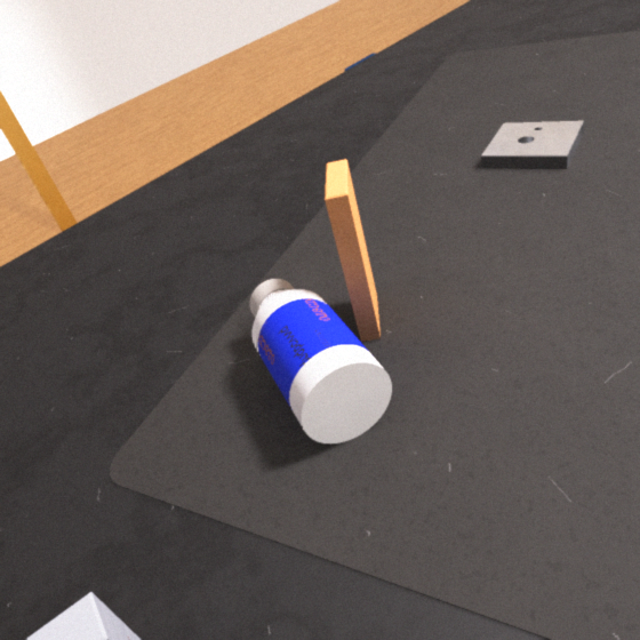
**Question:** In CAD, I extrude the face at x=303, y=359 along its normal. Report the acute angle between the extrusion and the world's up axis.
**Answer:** 24°.

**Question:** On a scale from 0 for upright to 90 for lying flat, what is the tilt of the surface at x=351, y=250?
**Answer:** 0°.

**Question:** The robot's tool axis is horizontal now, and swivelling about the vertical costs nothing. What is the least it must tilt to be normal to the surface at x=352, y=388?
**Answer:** 0°.

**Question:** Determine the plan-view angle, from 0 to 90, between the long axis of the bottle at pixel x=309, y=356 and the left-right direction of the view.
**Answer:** 66°.

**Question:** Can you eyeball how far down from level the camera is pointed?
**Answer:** 37°.

